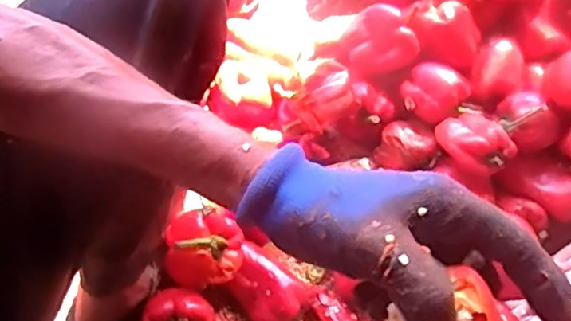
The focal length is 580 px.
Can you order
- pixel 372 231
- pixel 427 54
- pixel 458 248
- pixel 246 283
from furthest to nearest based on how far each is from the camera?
pixel 427 54 > pixel 246 283 > pixel 458 248 > pixel 372 231

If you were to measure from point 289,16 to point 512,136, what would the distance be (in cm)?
53.0

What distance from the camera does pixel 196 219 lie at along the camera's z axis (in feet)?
2.287

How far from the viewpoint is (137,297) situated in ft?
2.209

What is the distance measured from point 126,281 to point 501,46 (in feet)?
1.885

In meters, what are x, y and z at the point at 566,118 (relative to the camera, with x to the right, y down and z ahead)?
(0.351, -0.056, 0.787)

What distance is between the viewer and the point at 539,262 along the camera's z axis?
32.1 cm

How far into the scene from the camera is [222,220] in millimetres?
722

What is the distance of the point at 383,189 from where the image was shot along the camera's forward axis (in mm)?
324

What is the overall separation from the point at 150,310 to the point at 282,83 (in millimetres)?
347

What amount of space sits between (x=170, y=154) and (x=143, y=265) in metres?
0.360

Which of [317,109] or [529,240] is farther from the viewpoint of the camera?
[317,109]

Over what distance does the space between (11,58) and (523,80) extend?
0.714 metres

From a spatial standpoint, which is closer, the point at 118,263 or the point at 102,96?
the point at 102,96

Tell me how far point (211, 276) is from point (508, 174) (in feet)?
1.332

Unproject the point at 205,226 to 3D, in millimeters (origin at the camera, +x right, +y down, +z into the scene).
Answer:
(-97, 78, 696)

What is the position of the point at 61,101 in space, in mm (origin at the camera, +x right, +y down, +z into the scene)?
(-135, -35, 336)

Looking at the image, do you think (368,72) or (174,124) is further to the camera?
(368,72)

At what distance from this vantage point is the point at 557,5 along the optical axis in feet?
2.951

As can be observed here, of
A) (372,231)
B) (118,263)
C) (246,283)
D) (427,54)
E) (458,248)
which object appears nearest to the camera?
(372,231)

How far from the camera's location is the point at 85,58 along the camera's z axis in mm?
344

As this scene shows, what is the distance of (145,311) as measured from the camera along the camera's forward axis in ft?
2.219

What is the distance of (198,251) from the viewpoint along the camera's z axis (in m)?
0.681
